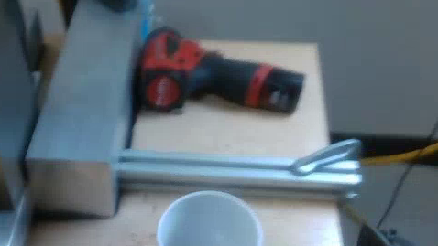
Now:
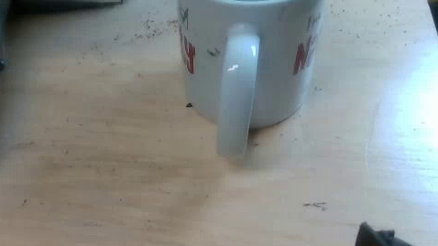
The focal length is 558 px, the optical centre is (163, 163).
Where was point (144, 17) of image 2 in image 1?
[130, 230]
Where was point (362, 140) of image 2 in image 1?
out of view
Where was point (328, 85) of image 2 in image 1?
out of view
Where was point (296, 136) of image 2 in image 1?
out of view
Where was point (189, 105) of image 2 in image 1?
out of view
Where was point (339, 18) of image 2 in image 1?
[274, 243]
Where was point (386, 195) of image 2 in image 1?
out of view
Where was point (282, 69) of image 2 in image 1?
out of view
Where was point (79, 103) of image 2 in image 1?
out of view
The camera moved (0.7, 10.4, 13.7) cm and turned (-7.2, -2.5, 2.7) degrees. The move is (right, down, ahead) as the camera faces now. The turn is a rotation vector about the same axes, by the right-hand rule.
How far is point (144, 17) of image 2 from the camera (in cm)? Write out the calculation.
Match in image 1: (130, 230)
Lens distortion: small
With the camera's turn undone = (130, 230) rotated by (7.2, 2.5, -2.7) degrees = (156, 160)
Shift in y = 160 − 17 = 143 px
Pixels from centre = 160 − 163 = -3 px
Depth = (focal length × move down − pixels from centre × move ahead) ÷ shift = (558 × 10.4 − (-3) × 13.7) ÷ 143 = (5803.2 − (-41.1)) ÷ 143 = 5844.3 ÷ 143 = 40.9 cm
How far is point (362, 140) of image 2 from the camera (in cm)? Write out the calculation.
Match in image 1: out of view, so can't triangulate
Depth ≈ 32.8 cm
